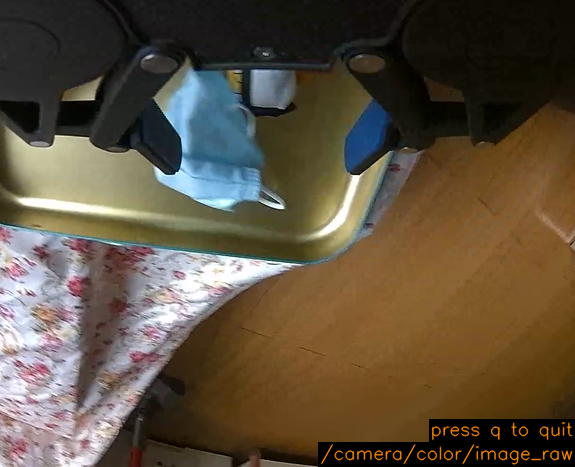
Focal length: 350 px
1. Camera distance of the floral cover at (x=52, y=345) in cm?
approximately 31.8 centimeters
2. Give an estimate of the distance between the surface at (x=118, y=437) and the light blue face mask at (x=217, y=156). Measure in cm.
approximately 129.8 centimeters
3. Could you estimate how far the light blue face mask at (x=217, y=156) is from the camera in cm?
approximately 18.4 centimeters
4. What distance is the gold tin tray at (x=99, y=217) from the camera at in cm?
approximately 23.4 centimeters
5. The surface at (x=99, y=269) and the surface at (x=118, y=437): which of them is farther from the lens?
the surface at (x=118, y=437)
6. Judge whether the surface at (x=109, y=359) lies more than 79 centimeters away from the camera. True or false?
false
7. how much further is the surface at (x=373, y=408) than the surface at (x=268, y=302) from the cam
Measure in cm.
approximately 34.3 centimeters
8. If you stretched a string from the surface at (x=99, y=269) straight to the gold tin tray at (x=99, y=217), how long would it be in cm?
approximately 10.7 centimeters
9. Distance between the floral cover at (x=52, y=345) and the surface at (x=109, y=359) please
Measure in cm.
approximately 12.5 centimeters
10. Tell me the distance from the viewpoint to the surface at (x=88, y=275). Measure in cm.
approximately 29.9 centimeters
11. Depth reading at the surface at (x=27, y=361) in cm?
approximately 32.9 centimeters
